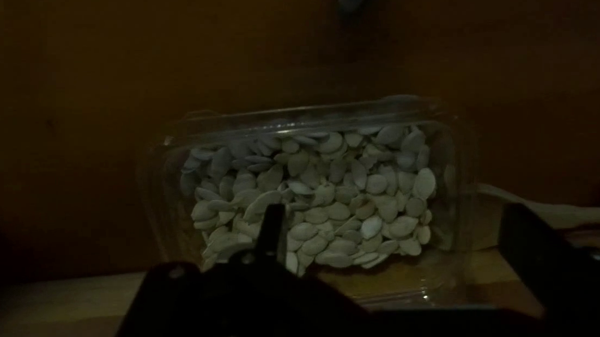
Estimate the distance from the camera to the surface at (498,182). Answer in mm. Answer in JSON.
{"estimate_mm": 292}
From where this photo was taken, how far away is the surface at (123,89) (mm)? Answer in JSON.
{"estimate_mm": 262}
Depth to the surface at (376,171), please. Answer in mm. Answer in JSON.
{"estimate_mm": 248}
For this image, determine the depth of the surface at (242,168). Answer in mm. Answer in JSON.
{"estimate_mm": 244}
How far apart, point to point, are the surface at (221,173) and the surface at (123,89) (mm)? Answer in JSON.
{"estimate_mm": 88}
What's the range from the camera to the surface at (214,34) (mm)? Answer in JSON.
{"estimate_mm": 244}
